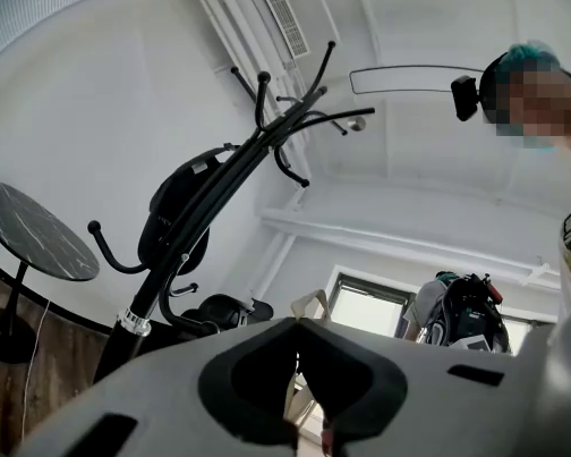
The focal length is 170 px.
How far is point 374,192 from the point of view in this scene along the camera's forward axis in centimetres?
220.5

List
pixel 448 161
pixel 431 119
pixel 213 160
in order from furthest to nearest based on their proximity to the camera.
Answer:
pixel 448 161
pixel 431 119
pixel 213 160

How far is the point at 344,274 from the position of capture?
6.752 ft

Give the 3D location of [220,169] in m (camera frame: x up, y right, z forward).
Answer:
(0.103, -0.114, 0.283)

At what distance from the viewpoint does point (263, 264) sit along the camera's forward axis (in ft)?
6.971

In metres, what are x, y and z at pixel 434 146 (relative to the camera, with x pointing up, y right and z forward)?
(1.016, 1.786, 1.550)

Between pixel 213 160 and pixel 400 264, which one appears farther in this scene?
pixel 400 264

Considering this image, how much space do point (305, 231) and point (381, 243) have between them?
2.862ft

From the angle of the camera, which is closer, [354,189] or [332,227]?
[332,227]

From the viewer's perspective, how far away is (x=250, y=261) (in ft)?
7.036

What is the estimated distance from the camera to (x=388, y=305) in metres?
1.682

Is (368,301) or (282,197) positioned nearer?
(368,301)

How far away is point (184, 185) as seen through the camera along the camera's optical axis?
1.053 ft

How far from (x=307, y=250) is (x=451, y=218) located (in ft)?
6.142

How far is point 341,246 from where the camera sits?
2060 mm

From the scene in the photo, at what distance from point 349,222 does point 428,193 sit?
1358 mm

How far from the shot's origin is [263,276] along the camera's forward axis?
203.3 centimetres

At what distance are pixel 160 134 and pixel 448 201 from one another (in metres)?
3.259

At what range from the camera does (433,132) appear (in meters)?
1.435

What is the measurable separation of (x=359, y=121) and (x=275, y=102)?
0.920 metres

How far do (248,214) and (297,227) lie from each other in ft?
2.155

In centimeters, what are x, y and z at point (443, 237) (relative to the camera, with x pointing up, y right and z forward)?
(-6.8, 137.7, 115.8)

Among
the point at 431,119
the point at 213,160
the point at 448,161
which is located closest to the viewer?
the point at 213,160
